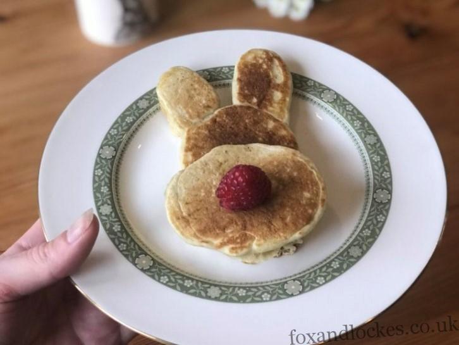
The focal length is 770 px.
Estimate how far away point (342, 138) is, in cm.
40.6
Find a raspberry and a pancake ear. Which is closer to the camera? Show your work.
Raspberry: pixel (243, 188), depth ≈ 34.8 cm
Pancake ear: pixel (263, 83), depth ≈ 40.8 cm
Compare the depths: 34.8 < 40.8
Closer: raspberry
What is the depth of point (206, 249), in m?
0.38
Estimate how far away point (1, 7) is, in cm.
52.2
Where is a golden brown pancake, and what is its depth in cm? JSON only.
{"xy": [257, 221], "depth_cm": 36.2}
